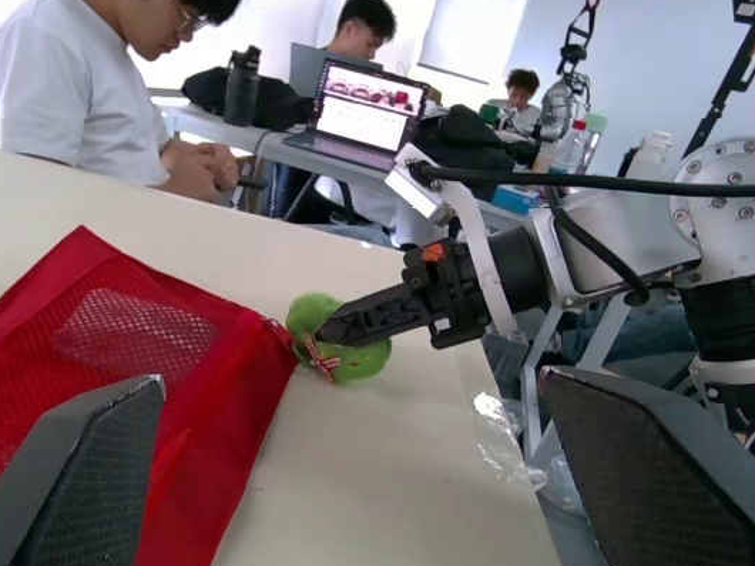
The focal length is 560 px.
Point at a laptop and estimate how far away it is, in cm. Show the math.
Position in the image: (368, 110)
Opposite edges: (315, 102), (415, 131)
Apparent size = sqrt((415 - 315)^2 + (131 - 102)^2) = 104 px
Real size: about 28.0 cm
Depth = focal length * real size / apparent size = 560 * 28.0 / 104 = 150.8 cm
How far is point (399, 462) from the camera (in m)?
0.31
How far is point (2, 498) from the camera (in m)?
0.06
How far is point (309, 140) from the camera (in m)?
1.44
